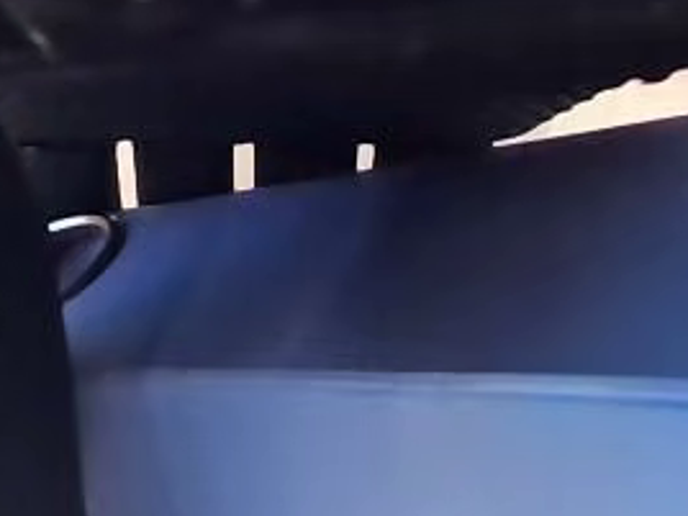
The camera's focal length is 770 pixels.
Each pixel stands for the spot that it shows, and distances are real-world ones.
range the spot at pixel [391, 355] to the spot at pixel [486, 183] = 3 centimeters
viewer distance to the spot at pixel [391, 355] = 7 centimeters
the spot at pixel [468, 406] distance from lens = 6 centimeters
